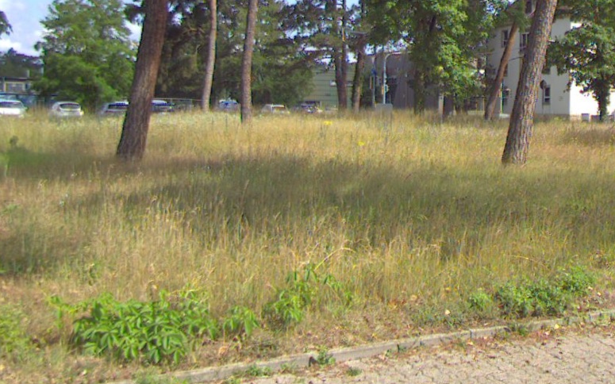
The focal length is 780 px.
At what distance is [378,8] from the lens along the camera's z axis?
40471mm

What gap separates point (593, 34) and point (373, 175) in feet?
118

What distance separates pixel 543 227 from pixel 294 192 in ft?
10.5

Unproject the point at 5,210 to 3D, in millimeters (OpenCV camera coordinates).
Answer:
(-2709, 140, 7690)

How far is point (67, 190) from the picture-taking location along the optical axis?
910 cm

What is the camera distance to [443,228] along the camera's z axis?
714 cm

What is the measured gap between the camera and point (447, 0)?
39442 mm

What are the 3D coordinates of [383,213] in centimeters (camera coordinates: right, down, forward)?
(78, 21, 788)

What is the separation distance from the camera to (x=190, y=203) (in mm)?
7501

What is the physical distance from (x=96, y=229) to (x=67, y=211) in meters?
0.80

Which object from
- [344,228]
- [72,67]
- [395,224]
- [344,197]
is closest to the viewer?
[395,224]

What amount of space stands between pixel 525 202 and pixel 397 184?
1799mm

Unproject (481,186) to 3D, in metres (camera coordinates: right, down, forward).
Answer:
(2.26, -0.06, 9.96)

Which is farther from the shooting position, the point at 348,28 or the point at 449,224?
the point at 348,28

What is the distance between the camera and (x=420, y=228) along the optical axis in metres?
6.57

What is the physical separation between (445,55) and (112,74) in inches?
1322

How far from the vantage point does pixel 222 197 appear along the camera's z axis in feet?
27.6

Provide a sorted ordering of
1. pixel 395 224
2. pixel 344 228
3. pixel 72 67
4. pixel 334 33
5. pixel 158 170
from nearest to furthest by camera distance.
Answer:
pixel 395 224 → pixel 344 228 → pixel 158 170 → pixel 72 67 → pixel 334 33

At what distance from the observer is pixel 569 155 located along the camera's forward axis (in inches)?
530

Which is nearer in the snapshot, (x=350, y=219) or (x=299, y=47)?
(x=350, y=219)

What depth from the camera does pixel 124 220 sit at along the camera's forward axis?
719cm

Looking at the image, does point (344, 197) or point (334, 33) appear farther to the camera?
point (334, 33)

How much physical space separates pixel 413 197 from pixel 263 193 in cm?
164
